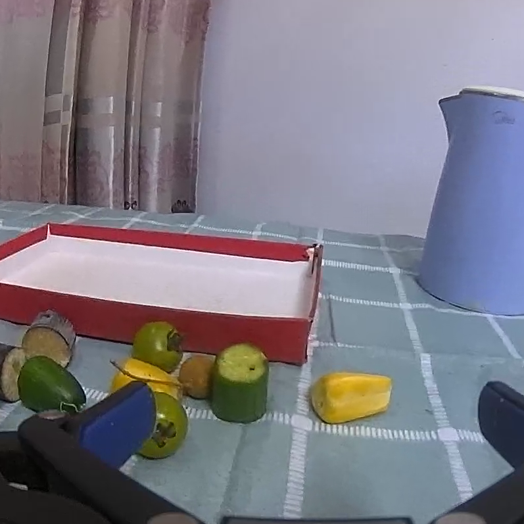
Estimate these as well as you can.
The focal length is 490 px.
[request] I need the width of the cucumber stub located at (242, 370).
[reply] ~3.3 centimetres
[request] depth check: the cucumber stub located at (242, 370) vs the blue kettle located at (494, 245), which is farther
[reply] the blue kettle
